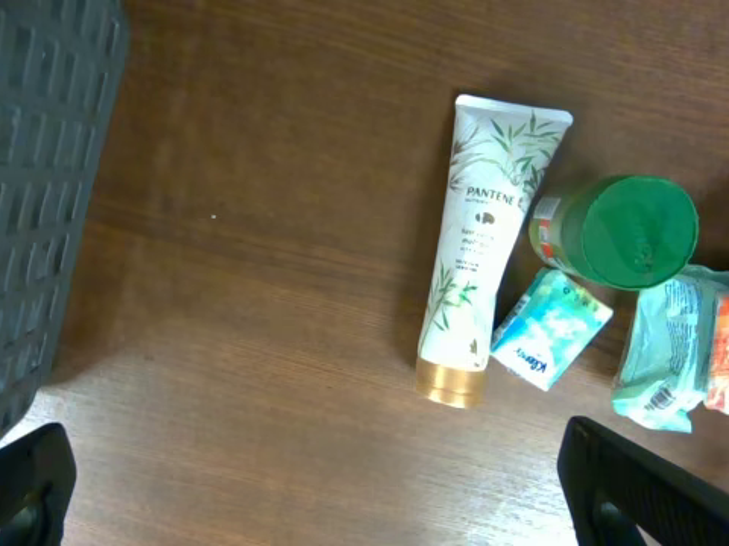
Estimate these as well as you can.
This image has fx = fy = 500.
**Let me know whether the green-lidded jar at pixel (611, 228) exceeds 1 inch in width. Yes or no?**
yes

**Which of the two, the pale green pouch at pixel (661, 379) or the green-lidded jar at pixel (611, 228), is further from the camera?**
the pale green pouch

